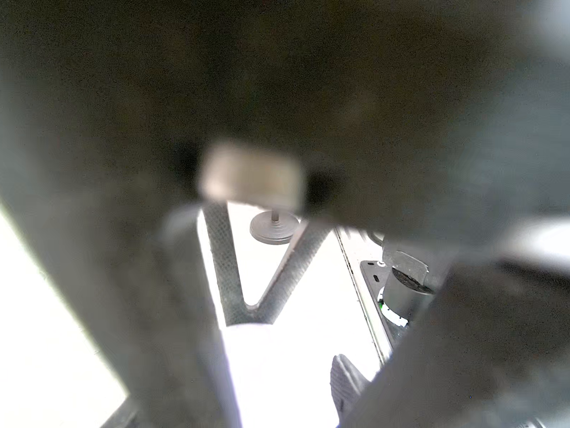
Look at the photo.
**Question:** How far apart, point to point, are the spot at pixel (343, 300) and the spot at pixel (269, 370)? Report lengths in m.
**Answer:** 0.158m

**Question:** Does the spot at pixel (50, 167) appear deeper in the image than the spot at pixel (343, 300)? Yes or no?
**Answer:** no

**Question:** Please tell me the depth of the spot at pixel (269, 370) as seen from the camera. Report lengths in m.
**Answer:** 0.287m

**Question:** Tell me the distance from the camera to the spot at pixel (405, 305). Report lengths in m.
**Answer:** 0.348m

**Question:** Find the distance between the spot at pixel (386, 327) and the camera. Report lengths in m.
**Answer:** 0.348m

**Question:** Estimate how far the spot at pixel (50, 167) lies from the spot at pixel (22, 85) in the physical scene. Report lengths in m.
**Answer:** 0.008m

